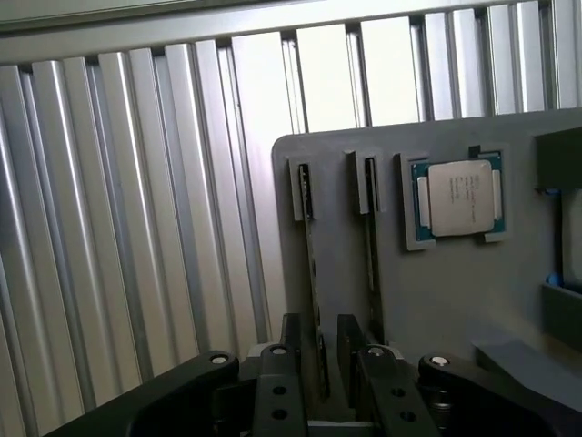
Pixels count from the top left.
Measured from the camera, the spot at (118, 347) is 23 cm away.
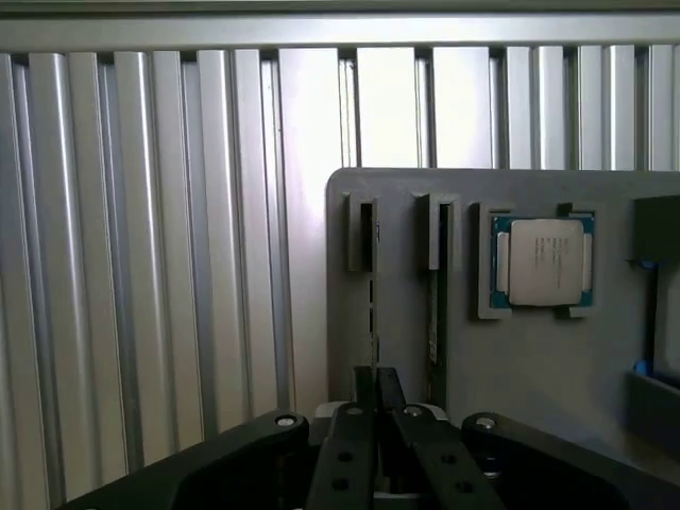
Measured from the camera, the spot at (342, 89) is 22 cm away.
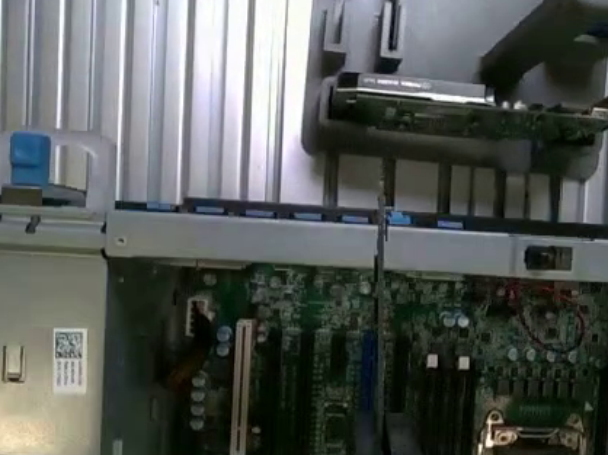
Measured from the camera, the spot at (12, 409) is 22 cm away.
